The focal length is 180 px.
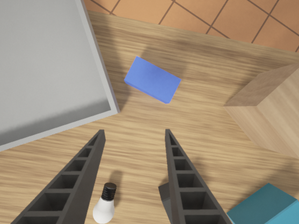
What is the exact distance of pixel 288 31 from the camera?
214mm

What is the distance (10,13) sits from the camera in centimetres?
19.1

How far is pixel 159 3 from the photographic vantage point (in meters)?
0.204

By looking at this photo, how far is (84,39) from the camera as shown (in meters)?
0.197

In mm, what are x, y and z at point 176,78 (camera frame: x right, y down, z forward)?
(28, -34, 182)

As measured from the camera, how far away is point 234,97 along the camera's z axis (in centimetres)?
20.8

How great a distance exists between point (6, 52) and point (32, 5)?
5.8 centimetres

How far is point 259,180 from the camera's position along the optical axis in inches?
8.53

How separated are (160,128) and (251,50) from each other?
0.144 metres

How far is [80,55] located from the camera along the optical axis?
197 millimetres

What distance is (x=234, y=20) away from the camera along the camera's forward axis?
21.0cm

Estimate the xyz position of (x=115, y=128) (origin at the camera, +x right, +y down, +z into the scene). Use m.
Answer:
(-0.038, 0.019, 0.204)

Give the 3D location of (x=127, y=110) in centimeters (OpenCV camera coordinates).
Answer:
(-2.5, -0.2, 20.5)

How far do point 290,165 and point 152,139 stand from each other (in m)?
0.172

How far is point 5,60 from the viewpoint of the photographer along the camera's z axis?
7.57 inches
